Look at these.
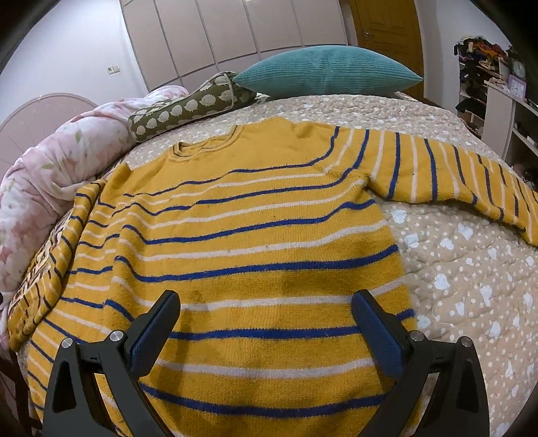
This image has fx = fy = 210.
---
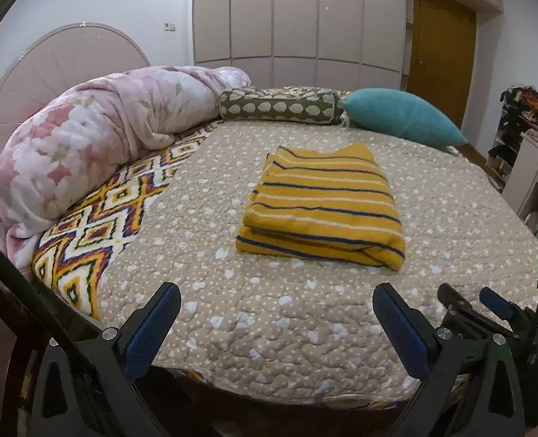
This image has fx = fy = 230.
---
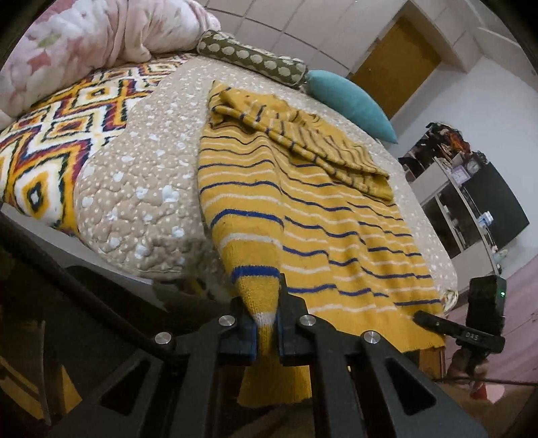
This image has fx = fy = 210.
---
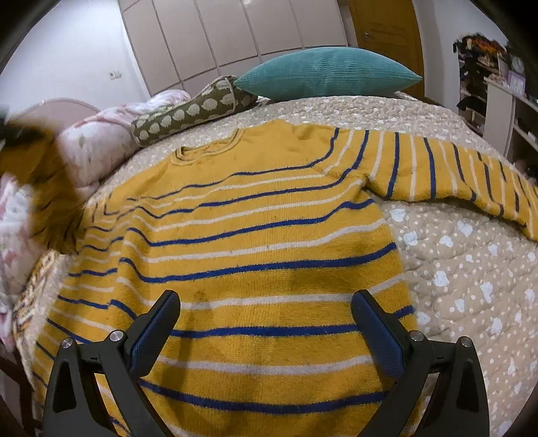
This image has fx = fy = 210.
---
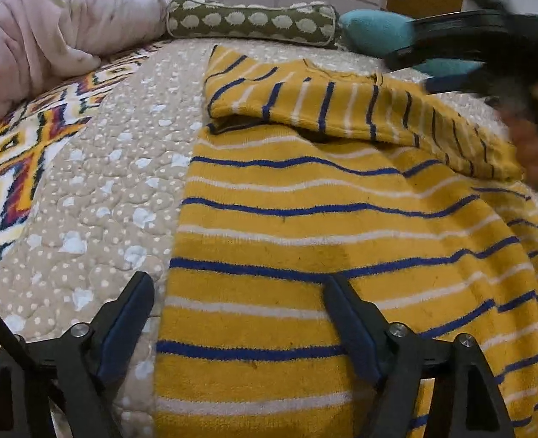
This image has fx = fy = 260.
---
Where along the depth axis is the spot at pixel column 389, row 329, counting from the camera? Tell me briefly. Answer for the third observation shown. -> I'd say 171 millimeters.
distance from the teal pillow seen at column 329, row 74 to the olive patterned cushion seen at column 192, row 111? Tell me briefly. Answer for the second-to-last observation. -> Looks like 361 millimeters.
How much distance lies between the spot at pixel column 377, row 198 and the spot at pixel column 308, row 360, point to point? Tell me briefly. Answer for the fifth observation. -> approx 112 millimeters
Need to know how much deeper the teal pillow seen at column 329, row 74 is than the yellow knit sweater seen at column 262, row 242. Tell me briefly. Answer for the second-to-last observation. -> That's about 188 millimeters.
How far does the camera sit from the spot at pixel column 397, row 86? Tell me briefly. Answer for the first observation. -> I'd estimate 292 millimeters.
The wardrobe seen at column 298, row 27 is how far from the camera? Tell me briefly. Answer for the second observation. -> 1569 millimeters from the camera.
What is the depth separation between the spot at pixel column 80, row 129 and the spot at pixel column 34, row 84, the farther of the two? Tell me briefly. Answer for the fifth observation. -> 57 millimeters more distance.
